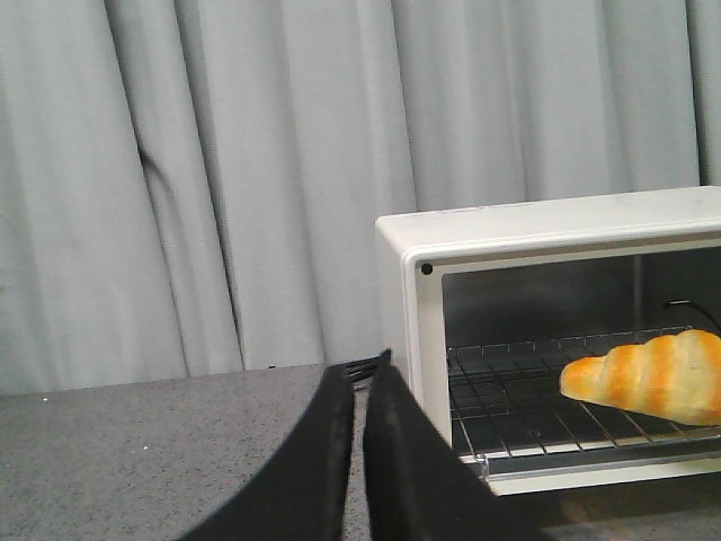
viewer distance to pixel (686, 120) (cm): 73.2
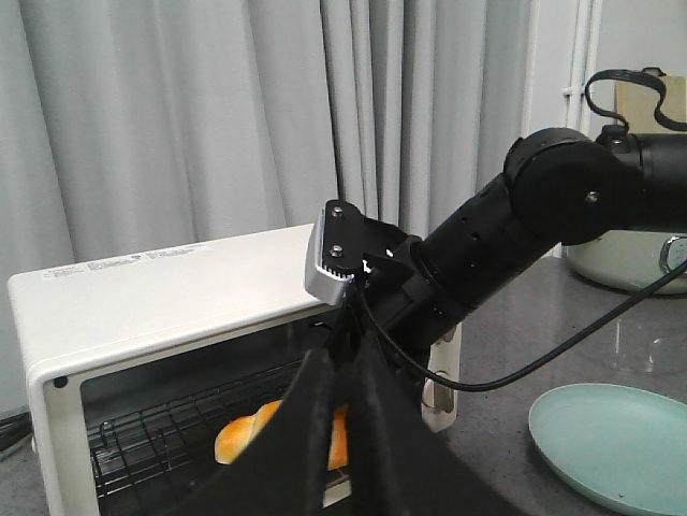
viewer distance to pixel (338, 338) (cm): 38.3
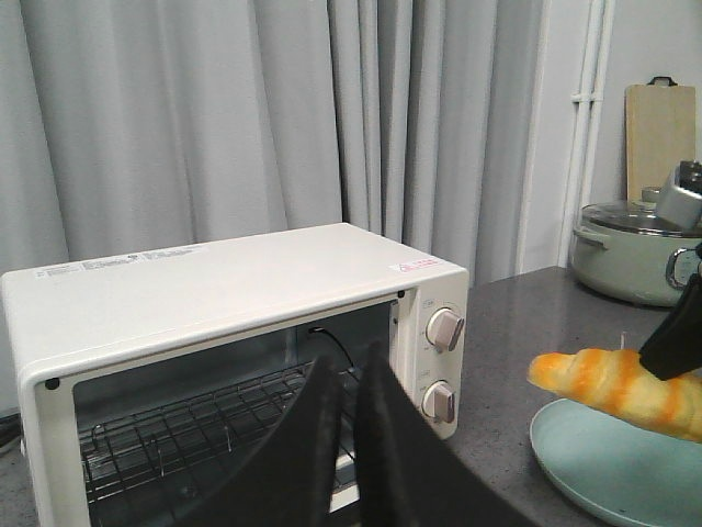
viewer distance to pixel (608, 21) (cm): 102.0
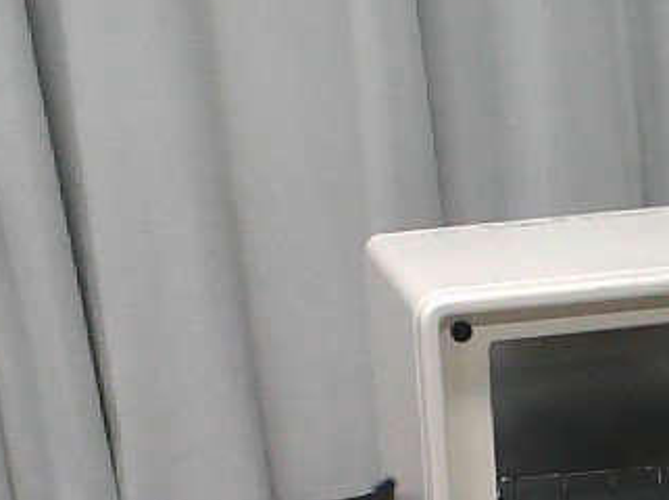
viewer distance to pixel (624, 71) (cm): 73.0
